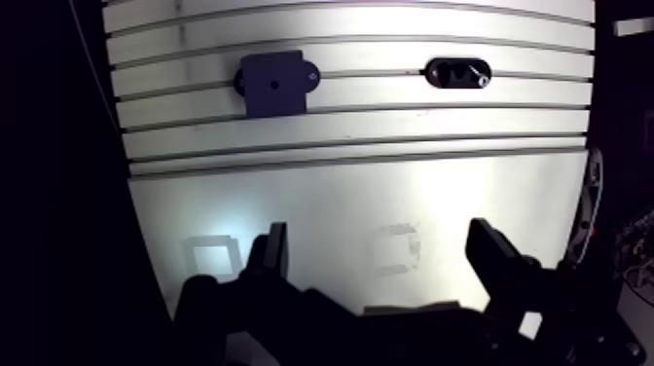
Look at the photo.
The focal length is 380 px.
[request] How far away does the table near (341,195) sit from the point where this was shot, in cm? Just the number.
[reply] 56.2
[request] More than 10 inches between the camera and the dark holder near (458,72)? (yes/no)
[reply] Yes
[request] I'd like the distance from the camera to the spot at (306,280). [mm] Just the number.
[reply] 621
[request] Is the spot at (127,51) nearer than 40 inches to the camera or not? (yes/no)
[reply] Yes
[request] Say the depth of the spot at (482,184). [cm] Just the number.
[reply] 56.2
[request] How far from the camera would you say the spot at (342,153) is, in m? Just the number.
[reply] 0.547
